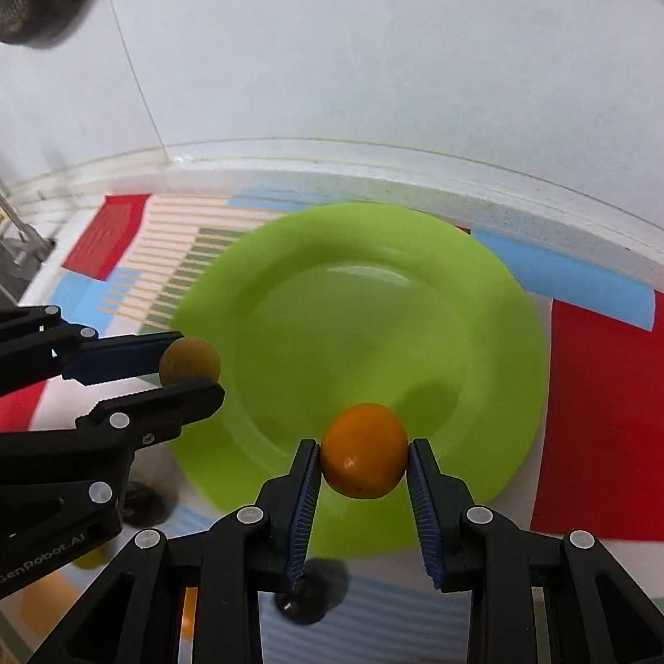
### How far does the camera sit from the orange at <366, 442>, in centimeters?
11.2 cm

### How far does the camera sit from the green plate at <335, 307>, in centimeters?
20.9 cm

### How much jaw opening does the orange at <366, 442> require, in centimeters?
2.9 cm

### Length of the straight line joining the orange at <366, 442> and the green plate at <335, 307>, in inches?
4.5 in

